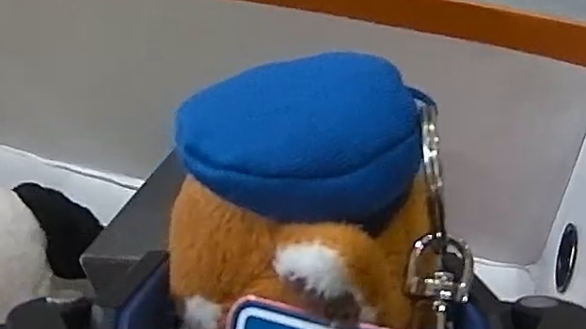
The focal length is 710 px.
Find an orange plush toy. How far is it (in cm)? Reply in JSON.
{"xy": [302, 198], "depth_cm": 10.3}
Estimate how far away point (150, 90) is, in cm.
26.3
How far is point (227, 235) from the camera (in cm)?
10.8
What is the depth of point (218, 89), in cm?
11.7
